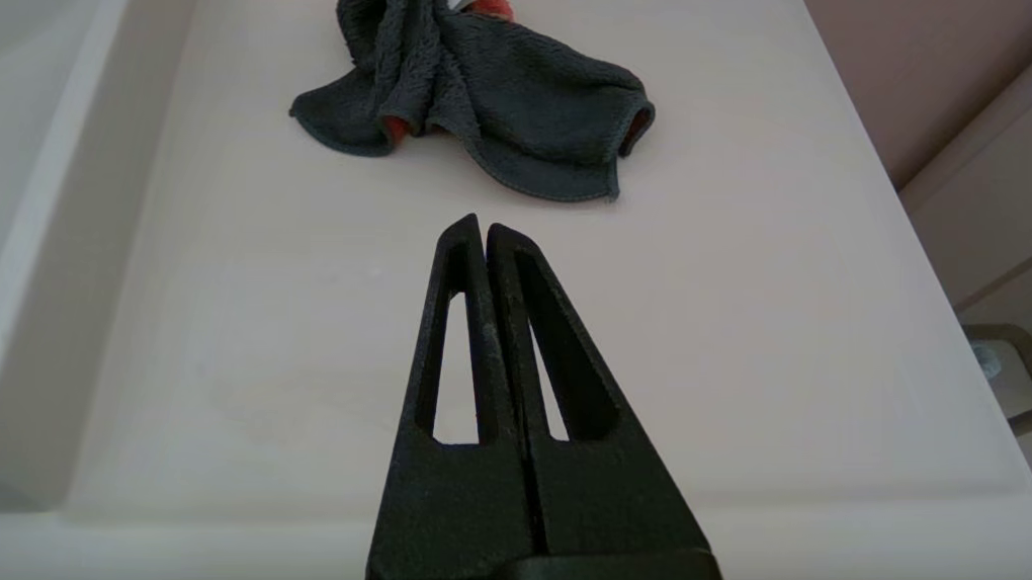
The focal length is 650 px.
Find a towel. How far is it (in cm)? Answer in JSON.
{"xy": [481, 84], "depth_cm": 31.9}
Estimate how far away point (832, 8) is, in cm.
54.0
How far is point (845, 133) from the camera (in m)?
0.340
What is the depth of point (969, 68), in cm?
58.3
